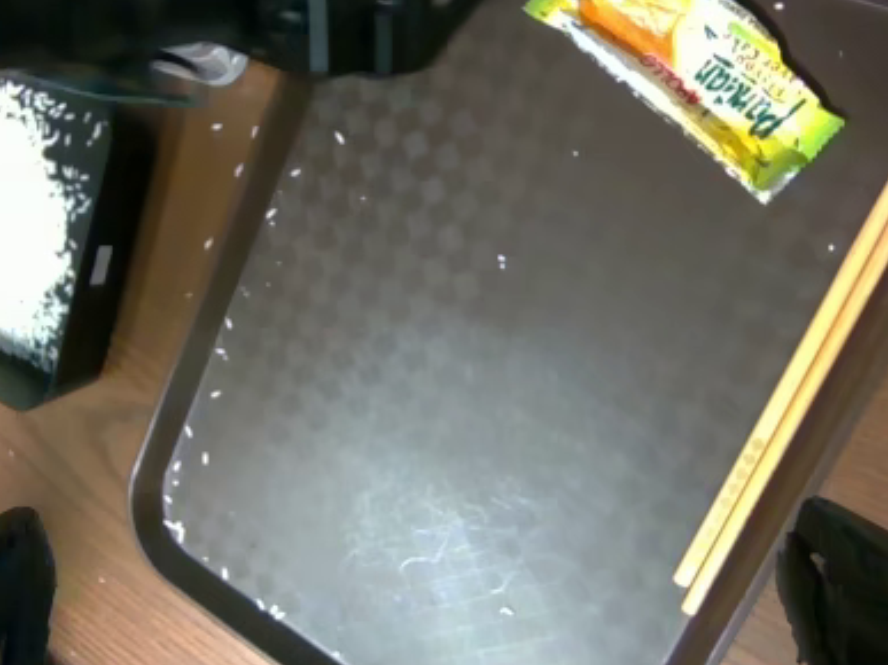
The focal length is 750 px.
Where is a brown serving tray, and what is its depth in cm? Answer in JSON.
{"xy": [510, 303], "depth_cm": 35.3}
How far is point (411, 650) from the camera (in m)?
0.375
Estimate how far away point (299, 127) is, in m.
0.392
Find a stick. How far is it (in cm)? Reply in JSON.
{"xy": [840, 287], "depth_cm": 30.1}
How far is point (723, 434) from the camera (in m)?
0.319
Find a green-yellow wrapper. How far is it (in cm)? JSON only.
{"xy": [652, 21], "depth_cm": 31.8}
